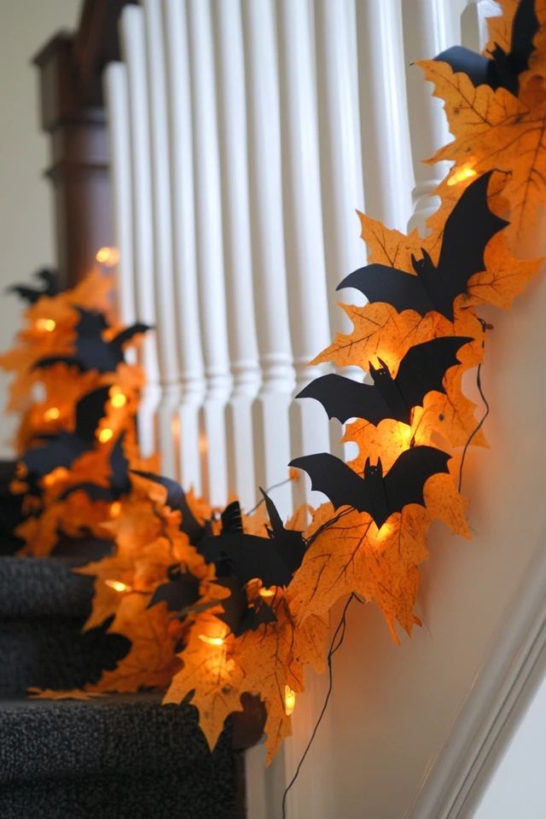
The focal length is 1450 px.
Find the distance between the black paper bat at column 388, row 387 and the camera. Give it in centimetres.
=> The depth is 110.6 cm.
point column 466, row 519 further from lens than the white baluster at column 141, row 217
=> No.
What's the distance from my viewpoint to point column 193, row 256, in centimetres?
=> It's about 158.5 cm away.
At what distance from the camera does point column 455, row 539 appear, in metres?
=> Roughly 1.101 m from the viewpoint.
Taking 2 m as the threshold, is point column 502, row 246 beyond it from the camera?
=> No.
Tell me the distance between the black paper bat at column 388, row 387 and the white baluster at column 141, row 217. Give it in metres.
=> roughly 0.700 m
